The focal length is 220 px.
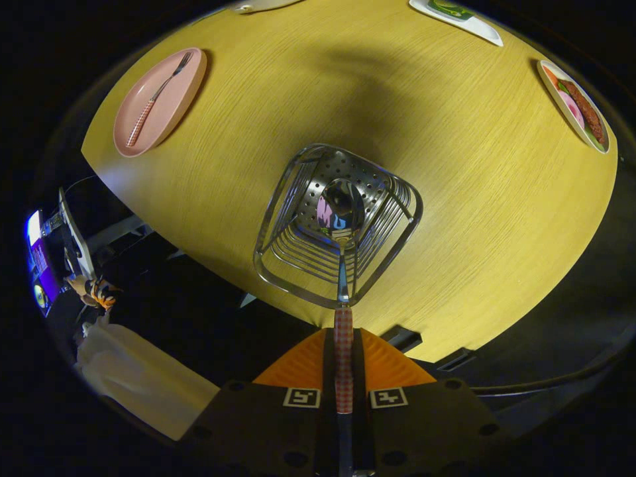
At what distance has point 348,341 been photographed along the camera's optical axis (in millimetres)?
119

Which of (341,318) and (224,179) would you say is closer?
(341,318)

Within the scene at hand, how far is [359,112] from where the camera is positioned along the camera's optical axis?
166 millimetres

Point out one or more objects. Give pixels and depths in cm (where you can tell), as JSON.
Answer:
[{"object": "wire cutlery holder", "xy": [287, 218]}, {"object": "white dish", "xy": [457, 17]}, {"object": "pink plate", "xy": [175, 112]}, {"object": "yellow wooden table", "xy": [480, 199], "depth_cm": 17.5}, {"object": "spoon", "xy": [341, 218]}]

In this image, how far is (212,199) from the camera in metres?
0.229

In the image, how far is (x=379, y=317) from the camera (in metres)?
0.257

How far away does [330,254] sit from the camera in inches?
8.92

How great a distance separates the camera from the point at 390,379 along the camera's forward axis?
0.239 feet

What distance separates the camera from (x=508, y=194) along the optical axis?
6.43 inches

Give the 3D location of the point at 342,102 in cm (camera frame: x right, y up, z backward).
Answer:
(1.7, 14.6, -16.4)

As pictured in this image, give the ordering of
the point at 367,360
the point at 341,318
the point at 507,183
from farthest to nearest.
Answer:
the point at 507,183 > the point at 341,318 > the point at 367,360

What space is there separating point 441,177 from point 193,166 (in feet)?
0.889

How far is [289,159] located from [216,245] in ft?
0.493

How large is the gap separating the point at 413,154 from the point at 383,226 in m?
0.086

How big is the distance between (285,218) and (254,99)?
15.2 centimetres

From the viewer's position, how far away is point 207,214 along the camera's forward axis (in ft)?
0.783

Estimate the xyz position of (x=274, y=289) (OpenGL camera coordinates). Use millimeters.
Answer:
(-57, -74, -268)

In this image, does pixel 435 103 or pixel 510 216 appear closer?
pixel 435 103
